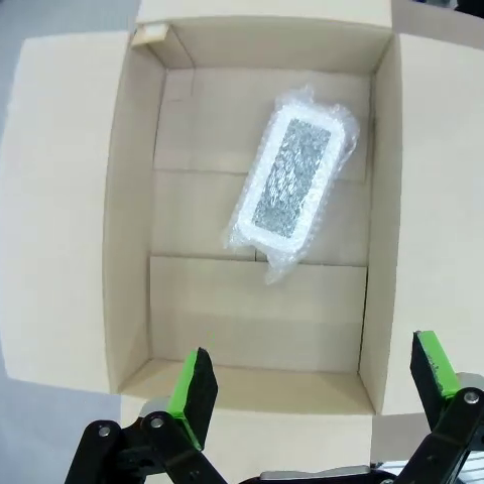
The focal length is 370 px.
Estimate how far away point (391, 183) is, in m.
0.316
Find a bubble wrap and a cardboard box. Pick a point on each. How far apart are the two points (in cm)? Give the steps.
Bubble wrap: pixel (310, 138), depth ≈ 33.6 cm
Cardboard box: pixel (132, 131), depth ≈ 32.8 cm
Offset across the image ≈ 17.7 cm
Depth offset = 33.6 - 32.8 = 0.8 cm
Total distance = √(offset across the image² + depth offset²) = √(17.7² + 0.8²) = 17.7 cm
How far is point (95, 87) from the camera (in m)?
0.278
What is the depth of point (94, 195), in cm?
28.8
